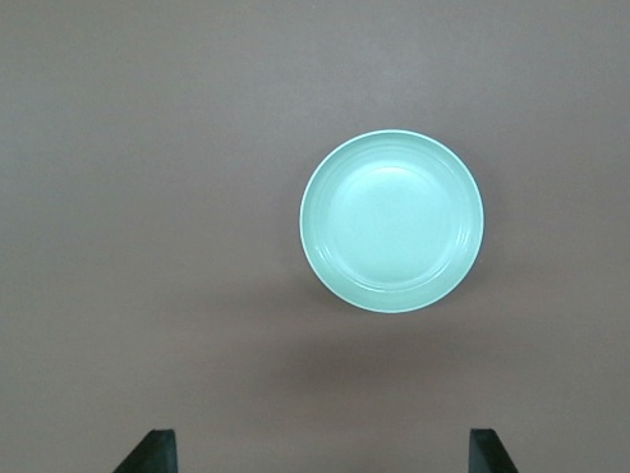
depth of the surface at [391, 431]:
58.6cm
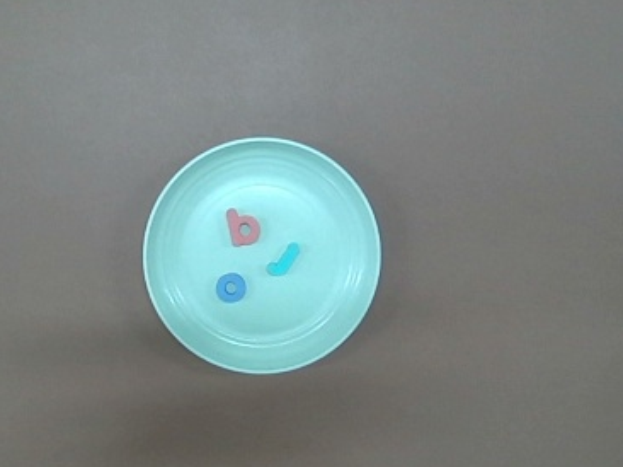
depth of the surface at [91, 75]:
54.0cm
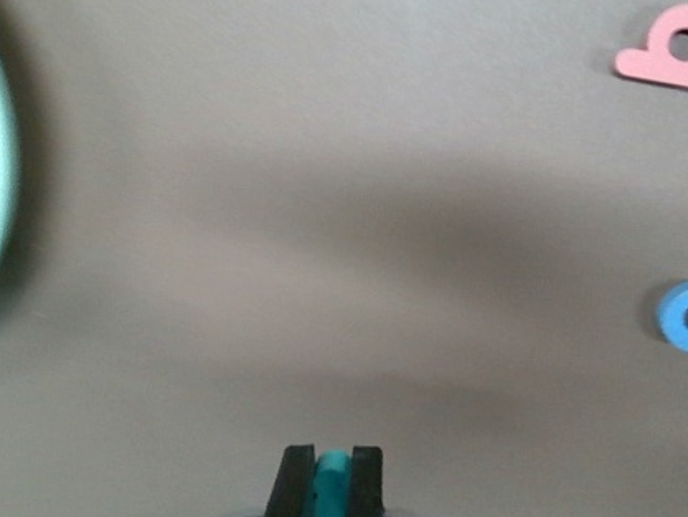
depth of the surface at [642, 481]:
24.6cm
